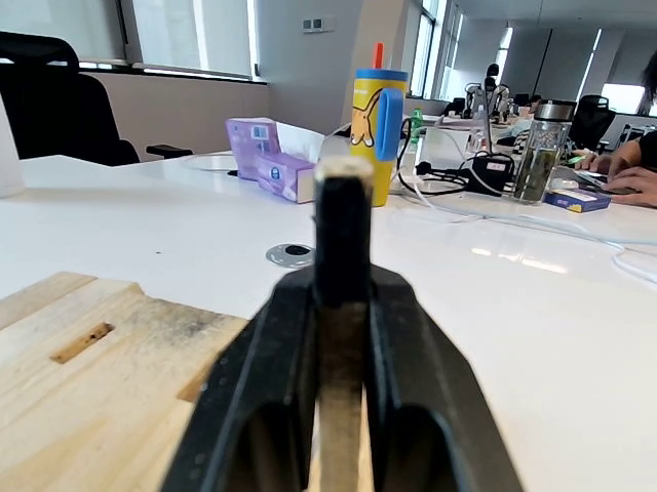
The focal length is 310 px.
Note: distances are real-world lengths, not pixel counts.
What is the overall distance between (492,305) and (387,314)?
0.853 feet

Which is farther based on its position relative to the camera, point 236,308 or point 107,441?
point 236,308

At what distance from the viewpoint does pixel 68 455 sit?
126mm

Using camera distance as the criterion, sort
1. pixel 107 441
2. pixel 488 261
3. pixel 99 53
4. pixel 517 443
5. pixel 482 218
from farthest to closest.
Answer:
pixel 99 53, pixel 482 218, pixel 488 261, pixel 517 443, pixel 107 441

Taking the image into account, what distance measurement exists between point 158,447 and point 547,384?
230mm

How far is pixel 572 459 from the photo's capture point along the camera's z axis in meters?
0.161

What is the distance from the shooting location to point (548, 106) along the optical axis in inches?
21.45

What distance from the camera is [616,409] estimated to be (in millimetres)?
192

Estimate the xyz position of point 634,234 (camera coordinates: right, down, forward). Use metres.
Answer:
(0.479, -0.043, 0.493)

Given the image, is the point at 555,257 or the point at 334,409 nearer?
the point at 334,409

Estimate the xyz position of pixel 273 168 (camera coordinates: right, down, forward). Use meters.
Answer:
(-0.107, -0.164, 0.551)

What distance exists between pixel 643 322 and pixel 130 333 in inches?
16.37

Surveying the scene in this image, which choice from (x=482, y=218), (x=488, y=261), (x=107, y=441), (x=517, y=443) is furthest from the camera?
(x=482, y=218)

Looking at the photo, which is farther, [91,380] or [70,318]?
[70,318]

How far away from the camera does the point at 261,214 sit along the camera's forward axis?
470 mm

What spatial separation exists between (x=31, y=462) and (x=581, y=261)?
0.518 metres

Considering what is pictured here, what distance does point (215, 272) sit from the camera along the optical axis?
1.012 ft

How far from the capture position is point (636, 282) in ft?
1.151

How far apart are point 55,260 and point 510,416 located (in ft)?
1.336

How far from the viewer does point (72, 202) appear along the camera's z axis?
45.8 centimetres

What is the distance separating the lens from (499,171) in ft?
2.083

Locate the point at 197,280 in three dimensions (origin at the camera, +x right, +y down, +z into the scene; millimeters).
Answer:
(-128, 18, 293)

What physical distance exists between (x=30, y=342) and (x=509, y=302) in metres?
0.365
